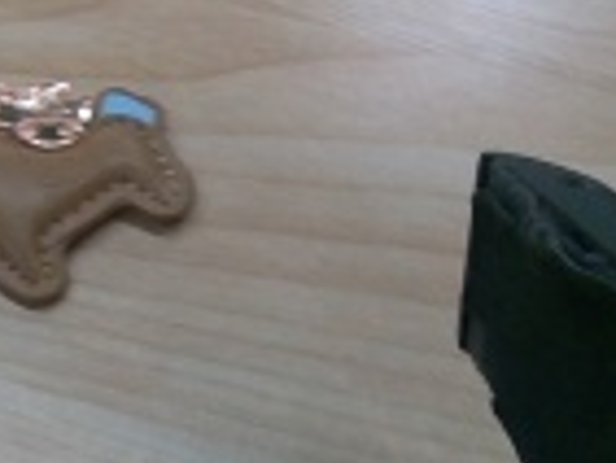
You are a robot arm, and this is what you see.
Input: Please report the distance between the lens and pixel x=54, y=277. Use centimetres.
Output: 14.1 centimetres
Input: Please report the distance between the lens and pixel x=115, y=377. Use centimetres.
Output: 13.6 centimetres
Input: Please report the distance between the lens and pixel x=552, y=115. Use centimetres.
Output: 17.8 centimetres
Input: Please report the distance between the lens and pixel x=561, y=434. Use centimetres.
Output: 8.8 centimetres
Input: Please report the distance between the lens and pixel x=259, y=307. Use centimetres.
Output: 14.6 centimetres
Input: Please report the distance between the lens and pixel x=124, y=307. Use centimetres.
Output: 14.2 centimetres
